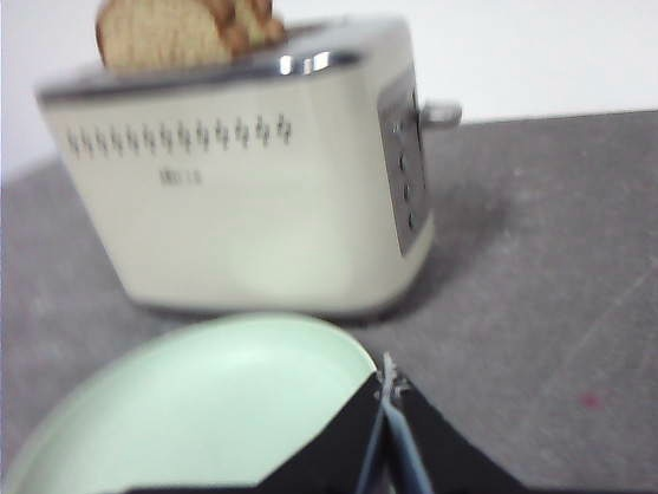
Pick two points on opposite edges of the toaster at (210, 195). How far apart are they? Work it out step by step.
Physical size ≈ 24.2 cm
Edges: (92, 221), (422, 150)
Apparent size = sqrt((422 - 92)^2 + (221 - 150)^2) = 338 px
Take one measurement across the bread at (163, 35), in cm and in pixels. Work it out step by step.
Physical size ≈ 10.5 cm
Edges: (97, 35), (247, 35)
Apparent size = 247 - 97 = 150 px
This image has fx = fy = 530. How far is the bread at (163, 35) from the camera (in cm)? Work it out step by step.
Depth = focal length * physical size / apparent size = 530 * 10.5 / 150 = 37.1 cm
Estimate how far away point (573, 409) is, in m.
0.288
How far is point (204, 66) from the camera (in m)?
0.327
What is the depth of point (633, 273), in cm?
38.4
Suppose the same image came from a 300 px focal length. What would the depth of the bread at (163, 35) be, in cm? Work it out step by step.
Depth = focal length * physical size / apparent size = 300 * 10.5 / 150 = 21.0 cm
